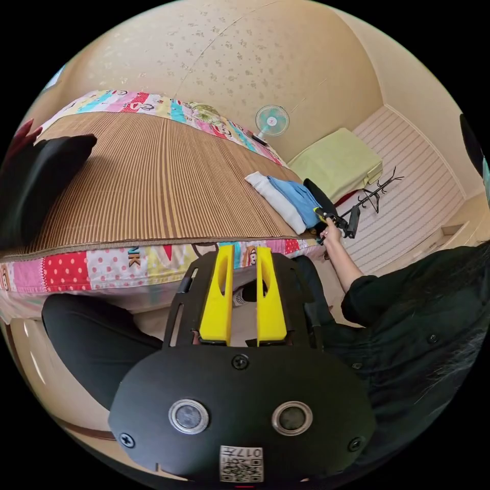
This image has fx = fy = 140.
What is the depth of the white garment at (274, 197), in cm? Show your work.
Physical size: about 34.2 cm
Edge pixels: (251, 173), (305, 230)
Size in pixels = sqrt((305 - 251)^2 + (230 - 173)^2) = 79 px
Depth = focal length * physical size / size in pixels = 140 * 34.2 / 79 = 60.6 cm
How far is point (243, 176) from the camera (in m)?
0.61
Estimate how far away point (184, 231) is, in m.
0.29
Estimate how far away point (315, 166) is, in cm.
178.1
